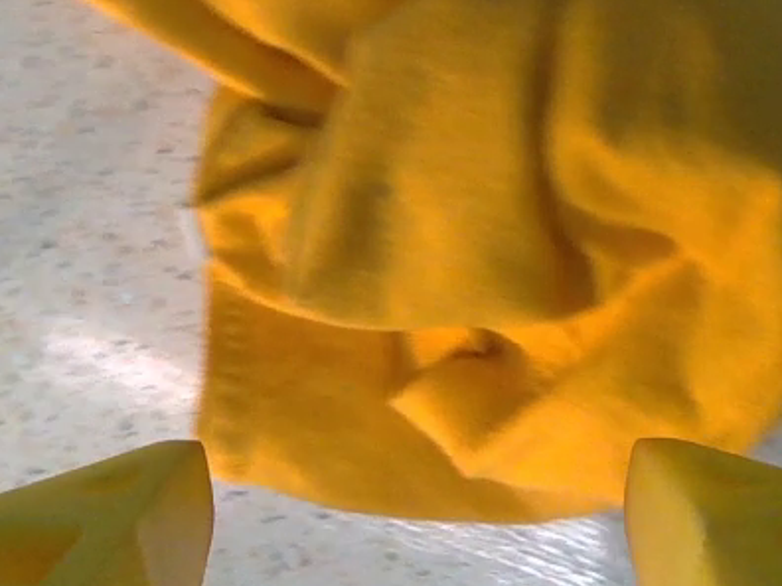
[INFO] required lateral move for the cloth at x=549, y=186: Right.
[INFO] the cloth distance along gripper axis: 3.8 cm.
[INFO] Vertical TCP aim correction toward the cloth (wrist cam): Up.
